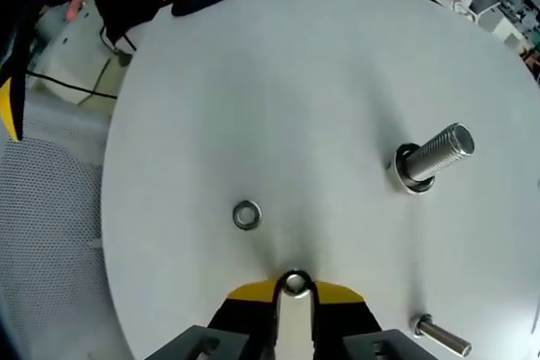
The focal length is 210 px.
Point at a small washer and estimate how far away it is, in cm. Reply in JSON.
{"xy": [247, 212], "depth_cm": 13.1}
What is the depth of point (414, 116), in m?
0.145
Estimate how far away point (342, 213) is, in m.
0.130
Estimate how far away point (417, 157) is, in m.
0.103
